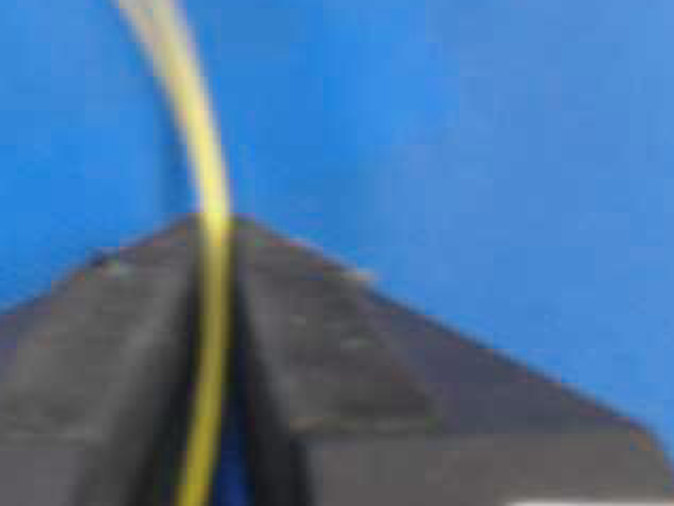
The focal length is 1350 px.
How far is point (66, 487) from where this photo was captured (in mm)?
71

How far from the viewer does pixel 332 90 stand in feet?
0.46

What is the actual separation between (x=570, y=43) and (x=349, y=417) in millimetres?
75

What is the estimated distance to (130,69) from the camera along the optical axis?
136 mm

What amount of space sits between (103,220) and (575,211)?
0.159 ft

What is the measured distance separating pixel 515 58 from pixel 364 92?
0.02 metres

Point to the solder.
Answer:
(211, 343)

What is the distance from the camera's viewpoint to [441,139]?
0.467 ft

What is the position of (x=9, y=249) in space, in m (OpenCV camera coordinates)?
(-0.032, 0.000, 0.129)

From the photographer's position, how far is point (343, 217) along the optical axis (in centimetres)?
13.9

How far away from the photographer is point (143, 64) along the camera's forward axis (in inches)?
5.39

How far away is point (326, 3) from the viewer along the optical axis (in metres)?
0.14

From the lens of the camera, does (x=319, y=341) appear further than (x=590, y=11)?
No

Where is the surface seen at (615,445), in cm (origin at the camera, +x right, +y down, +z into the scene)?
(1.5, 1.1, 7.7)

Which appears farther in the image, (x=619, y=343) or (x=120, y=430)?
(x=619, y=343)

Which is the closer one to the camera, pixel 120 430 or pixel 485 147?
pixel 120 430

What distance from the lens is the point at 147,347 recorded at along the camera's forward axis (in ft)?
0.34

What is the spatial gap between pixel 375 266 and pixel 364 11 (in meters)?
0.03
